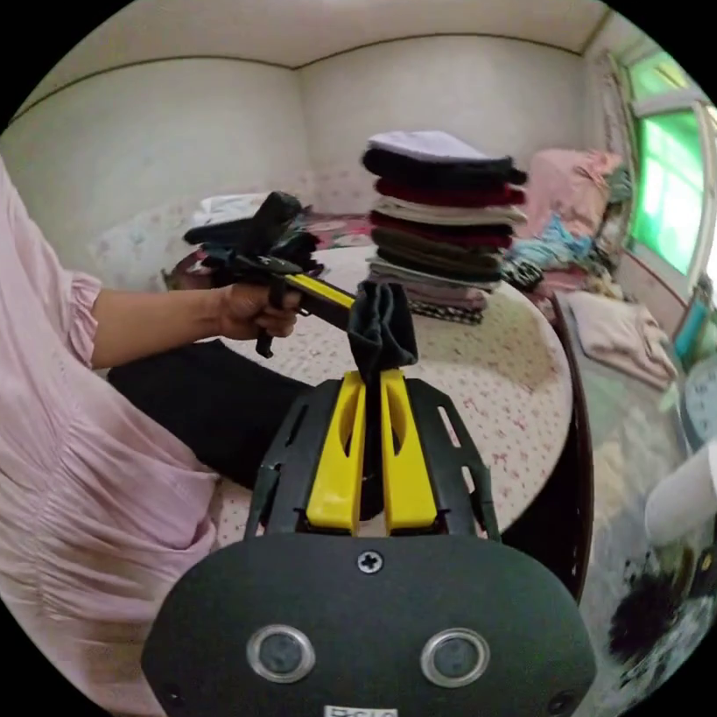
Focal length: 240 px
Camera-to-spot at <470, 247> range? 66.7 cm
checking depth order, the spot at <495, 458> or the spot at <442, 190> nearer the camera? the spot at <495, 458>
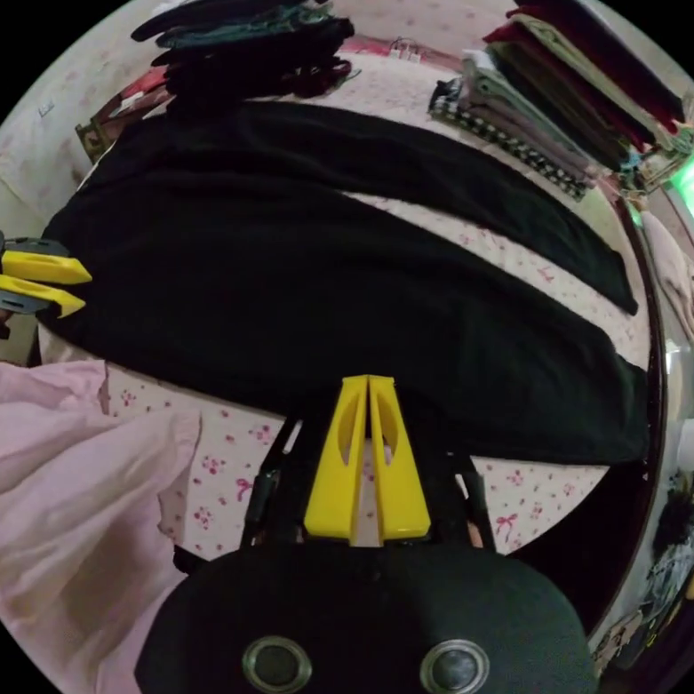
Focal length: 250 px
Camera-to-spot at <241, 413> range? 25.3 cm
